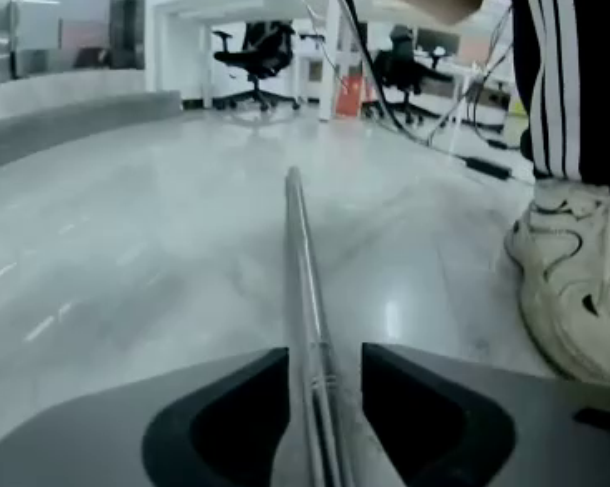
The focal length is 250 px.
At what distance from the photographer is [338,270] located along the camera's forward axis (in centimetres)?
22.4

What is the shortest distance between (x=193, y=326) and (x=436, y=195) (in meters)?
0.390

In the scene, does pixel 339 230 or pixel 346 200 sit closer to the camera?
pixel 339 230

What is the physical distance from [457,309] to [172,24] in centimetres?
249.3

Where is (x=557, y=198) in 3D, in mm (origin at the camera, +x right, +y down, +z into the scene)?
(255, -41, 179)

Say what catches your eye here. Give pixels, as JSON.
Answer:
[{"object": "handle", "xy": [309, 280]}]

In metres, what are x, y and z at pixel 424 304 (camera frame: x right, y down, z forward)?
(0.095, 0.051, 0.186)

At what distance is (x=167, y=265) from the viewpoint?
0.223 meters

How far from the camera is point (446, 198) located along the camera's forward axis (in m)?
0.369

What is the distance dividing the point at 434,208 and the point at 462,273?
149 mm

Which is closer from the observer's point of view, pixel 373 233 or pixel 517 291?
pixel 517 291

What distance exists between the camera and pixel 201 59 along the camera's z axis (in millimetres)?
1778

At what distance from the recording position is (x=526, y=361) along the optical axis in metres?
0.131

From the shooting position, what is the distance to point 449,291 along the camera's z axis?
19.7cm

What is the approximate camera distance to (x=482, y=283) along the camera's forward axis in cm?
20.4

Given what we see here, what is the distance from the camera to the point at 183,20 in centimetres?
151.3

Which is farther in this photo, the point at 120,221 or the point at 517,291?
the point at 120,221

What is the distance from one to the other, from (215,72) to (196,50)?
10.40 inches
